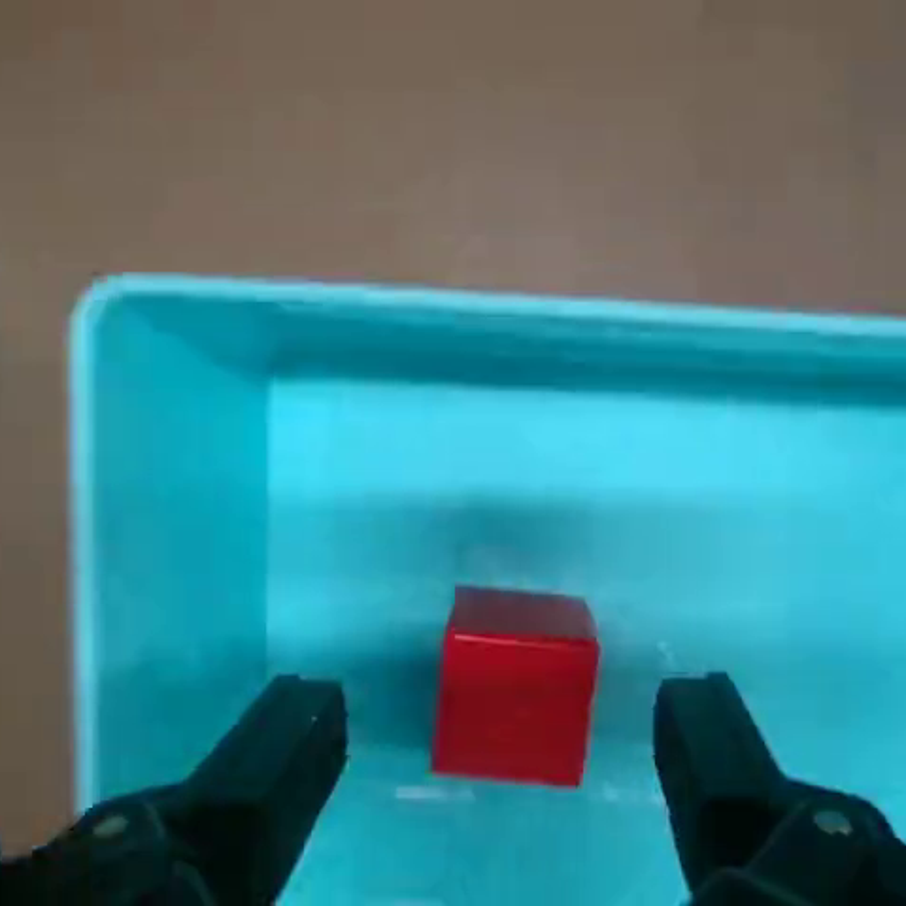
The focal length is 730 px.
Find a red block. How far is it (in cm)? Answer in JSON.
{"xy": [518, 686], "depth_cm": 20.4}
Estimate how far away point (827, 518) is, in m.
0.28
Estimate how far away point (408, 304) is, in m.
0.17
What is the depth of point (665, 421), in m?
0.27
